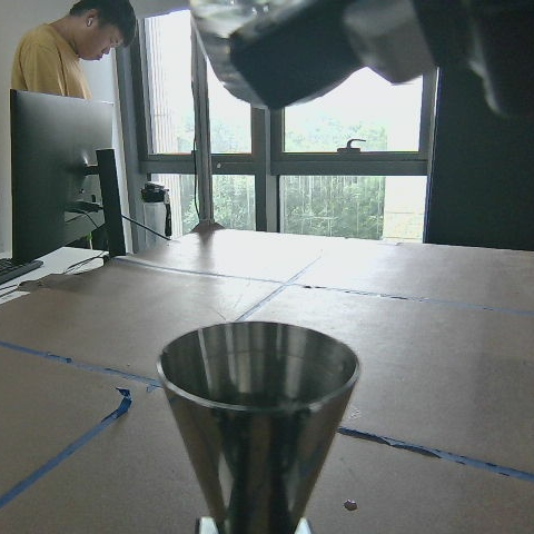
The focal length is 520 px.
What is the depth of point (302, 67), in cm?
15.6
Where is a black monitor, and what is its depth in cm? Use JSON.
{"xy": [65, 180], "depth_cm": 110.2}
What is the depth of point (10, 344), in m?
0.704
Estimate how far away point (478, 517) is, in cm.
37.1
